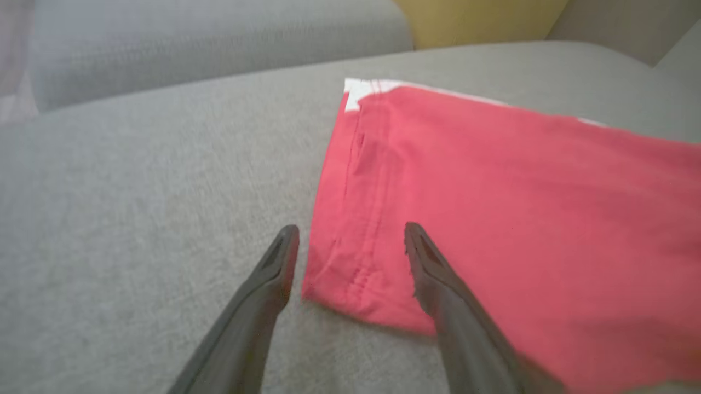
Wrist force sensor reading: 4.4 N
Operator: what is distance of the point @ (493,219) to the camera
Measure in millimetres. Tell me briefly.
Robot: Estimated at 120 millimeters.
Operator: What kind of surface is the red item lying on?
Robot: A grey, sofa-like surface
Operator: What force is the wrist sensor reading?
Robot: 4.4 N
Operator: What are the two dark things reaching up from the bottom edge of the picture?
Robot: The gripper's fingers
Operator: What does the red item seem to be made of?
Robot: It seems to be made of soft fabric.
